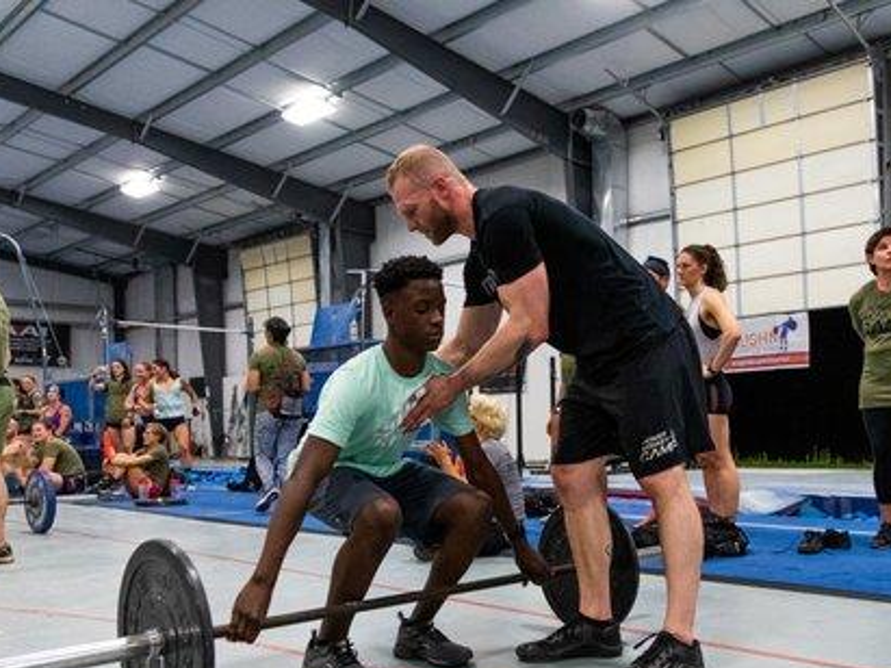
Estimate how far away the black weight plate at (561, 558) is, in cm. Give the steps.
Endpoints: (560, 508), (560, 620)
Physical size ≈ 28.7 cm
Apparent size = 620 - 508 = 112 px
Focal length ≈ 880 px
Depth = focal length × physical size / apparent size = 880 × 28.7 / 112 = 225.5 cm
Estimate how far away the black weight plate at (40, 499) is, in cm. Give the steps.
Endpoints: (40, 472), (40, 534)
Physical size ≈ 35.5 cm
Apparent size = 534 - 472 = 62 px
Depth = focal length × physical size / apparent size = 880 × 35.5 / 62 = 503.9 cm
